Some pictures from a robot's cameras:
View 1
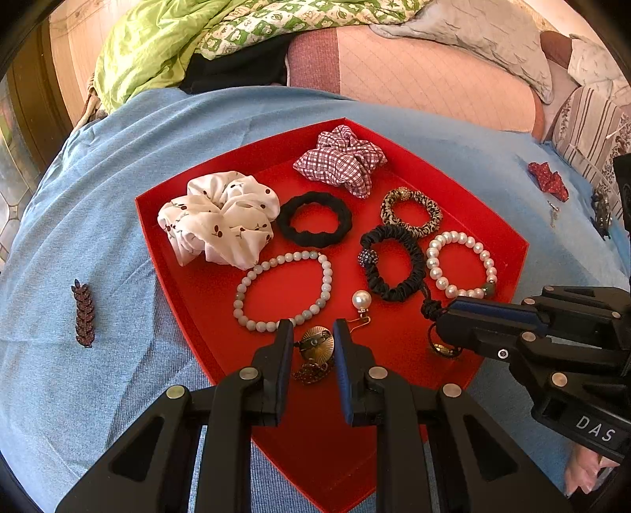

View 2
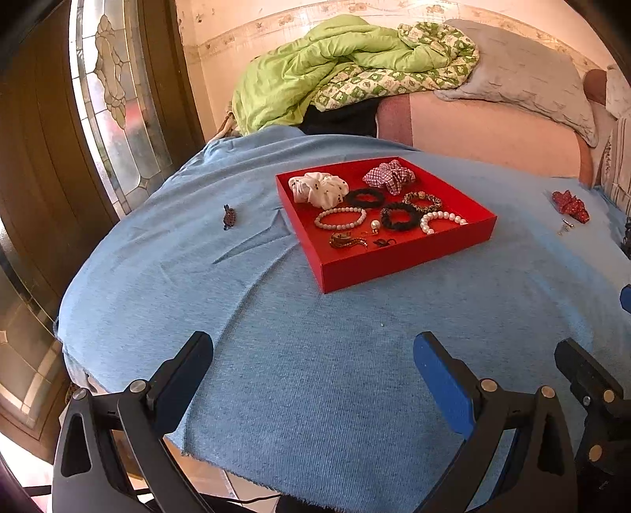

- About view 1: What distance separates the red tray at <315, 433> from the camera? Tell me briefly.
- 10 centimeters, roughly.
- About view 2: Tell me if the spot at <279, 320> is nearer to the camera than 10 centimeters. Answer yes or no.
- No
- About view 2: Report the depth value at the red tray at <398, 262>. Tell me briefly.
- The depth is 22 centimeters.
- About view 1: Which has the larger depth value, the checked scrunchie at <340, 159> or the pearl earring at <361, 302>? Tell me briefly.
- The checked scrunchie is the more distant one.
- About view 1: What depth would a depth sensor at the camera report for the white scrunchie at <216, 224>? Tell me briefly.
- 13 centimeters, roughly.
